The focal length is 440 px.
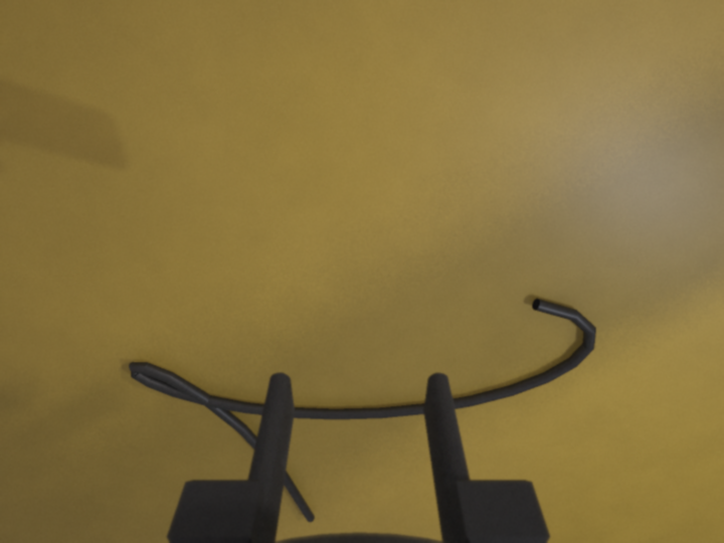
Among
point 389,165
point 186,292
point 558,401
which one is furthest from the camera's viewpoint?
point 558,401

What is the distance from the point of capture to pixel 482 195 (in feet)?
0.676

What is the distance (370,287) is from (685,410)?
249 millimetres

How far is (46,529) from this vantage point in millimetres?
359

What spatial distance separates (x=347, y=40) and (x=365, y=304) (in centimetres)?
12.9

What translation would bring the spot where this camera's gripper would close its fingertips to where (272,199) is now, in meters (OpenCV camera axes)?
(-0.041, -0.069, 0.073)

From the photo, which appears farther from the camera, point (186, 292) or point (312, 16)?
point (186, 292)

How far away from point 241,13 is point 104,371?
0.214m

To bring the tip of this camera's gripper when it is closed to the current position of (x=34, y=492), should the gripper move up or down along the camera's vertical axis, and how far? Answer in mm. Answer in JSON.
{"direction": "down", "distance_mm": 130}

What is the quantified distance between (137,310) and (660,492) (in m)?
0.425

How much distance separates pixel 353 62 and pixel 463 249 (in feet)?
0.338

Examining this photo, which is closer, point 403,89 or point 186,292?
point 403,89

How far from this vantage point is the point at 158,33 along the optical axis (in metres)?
0.163

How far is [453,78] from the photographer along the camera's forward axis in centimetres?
17.7

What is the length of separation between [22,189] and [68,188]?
20 mm

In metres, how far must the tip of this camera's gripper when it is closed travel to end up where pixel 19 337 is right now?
0.220

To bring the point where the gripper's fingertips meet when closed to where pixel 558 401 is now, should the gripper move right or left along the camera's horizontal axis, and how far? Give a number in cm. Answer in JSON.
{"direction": "right", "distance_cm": 13.3}

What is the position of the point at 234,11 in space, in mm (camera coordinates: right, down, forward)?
(-47, -95, 160)

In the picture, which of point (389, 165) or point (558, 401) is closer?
point (389, 165)

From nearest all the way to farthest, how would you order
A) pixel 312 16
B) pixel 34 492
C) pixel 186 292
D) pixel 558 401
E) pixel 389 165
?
pixel 312 16 → pixel 389 165 → pixel 186 292 → pixel 558 401 → pixel 34 492

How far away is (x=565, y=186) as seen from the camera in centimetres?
20.5

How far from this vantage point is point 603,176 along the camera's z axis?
20.3 cm

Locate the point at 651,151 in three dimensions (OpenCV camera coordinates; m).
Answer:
(0.130, -0.054, 0.197)

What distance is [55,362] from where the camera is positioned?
255 millimetres

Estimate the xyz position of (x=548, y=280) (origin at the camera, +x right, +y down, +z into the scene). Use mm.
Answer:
(100, 5, 236)

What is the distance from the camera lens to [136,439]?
0.979ft

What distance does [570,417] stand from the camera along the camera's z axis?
304mm
